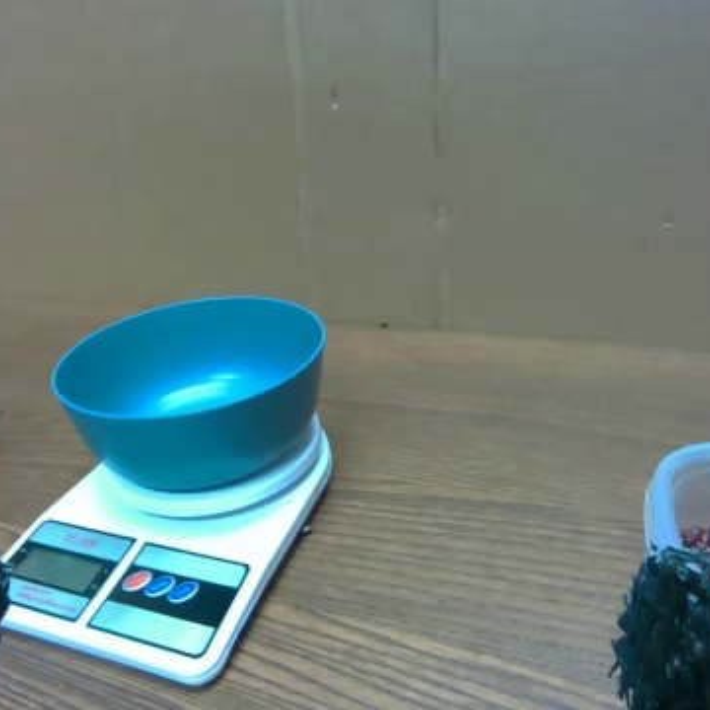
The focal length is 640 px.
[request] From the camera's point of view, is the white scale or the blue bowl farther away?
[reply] The blue bowl is further.
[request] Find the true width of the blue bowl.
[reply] roughly 0.137 m
